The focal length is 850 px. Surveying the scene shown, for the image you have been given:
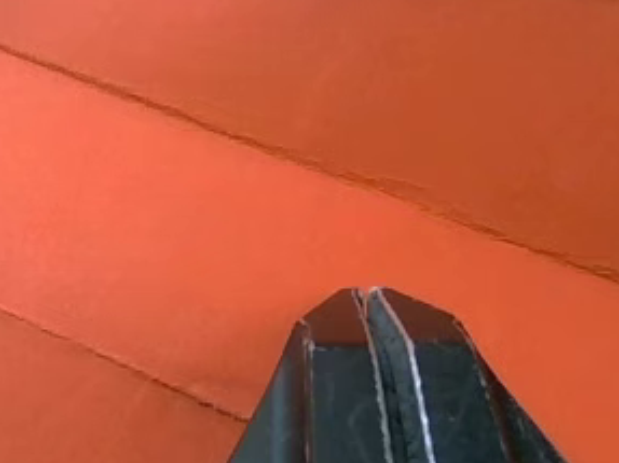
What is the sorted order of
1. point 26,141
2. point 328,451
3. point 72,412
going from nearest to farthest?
point 328,451 < point 72,412 < point 26,141

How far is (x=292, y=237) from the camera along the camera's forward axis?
11.5cm

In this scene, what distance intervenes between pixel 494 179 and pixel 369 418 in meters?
0.060

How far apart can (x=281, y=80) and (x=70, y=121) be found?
32 millimetres

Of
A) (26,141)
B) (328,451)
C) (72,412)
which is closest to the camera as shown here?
(328,451)

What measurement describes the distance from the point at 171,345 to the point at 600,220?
0.192ft

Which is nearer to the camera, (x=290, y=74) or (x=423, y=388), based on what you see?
(x=423, y=388)

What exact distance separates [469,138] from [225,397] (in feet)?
0.166

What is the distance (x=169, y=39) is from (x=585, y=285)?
0.232ft

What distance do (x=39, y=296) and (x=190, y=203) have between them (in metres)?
0.024

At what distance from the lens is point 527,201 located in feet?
0.382

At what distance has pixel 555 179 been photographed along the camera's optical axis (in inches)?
4.61

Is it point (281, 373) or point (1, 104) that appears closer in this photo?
point (281, 373)

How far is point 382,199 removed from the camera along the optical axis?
0.390 feet

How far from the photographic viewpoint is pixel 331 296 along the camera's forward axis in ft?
0.321

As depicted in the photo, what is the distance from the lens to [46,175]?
11.7 centimetres

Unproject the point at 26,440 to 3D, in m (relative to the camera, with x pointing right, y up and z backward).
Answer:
(-0.032, -0.024, -0.095)

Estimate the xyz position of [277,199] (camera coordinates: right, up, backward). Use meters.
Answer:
(-0.005, 0.004, -0.119)

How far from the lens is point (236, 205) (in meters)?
0.118

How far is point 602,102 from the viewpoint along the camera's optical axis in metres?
0.122

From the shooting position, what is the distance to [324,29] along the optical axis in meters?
0.133

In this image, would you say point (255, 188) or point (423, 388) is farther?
point (255, 188)

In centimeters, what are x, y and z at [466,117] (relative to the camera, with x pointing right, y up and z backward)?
(2.3, 1.6, -12.3)
